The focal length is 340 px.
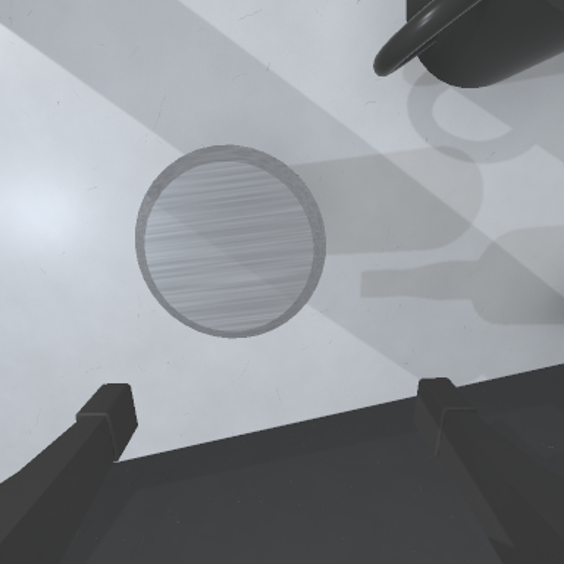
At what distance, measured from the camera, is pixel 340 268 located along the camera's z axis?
23.3 cm

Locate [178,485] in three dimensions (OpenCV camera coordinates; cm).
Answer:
(-20.8, 41.0, 62.6)

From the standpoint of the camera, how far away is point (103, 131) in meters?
0.207

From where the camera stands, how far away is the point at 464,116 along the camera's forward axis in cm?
21.5

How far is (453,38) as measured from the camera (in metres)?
0.176

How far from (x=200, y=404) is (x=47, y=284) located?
137 mm

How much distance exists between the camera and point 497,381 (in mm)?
715

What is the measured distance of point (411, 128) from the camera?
215mm

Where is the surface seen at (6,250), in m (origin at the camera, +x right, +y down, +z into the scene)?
(-0.182, -0.019, 0.219)

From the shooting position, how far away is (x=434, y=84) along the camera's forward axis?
210mm

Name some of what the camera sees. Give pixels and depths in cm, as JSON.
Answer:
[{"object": "can", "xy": [229, 241], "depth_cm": 9.1}]

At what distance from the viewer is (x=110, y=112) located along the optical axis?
0.671 ft
